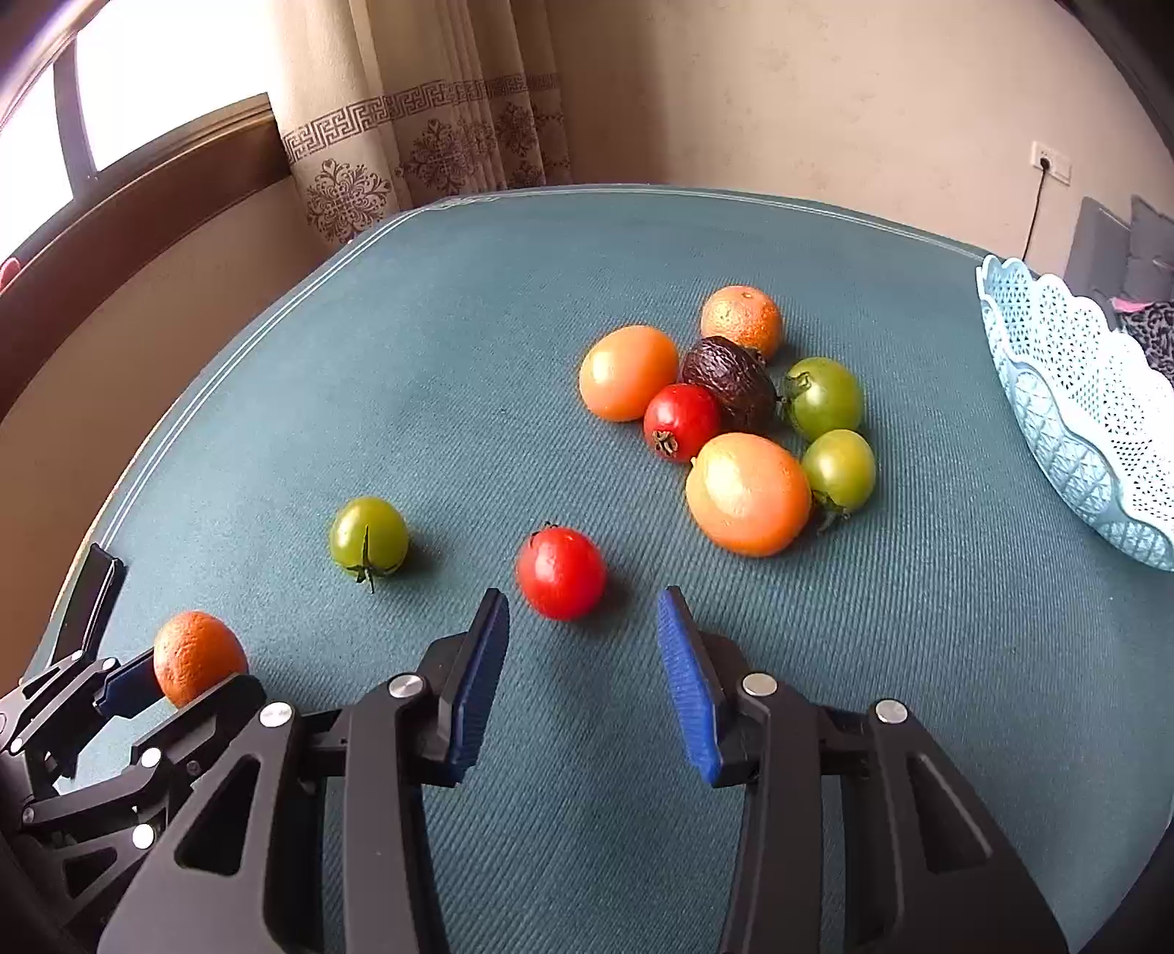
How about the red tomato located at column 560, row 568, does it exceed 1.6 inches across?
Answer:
nope
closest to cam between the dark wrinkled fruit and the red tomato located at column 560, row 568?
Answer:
the red tomato
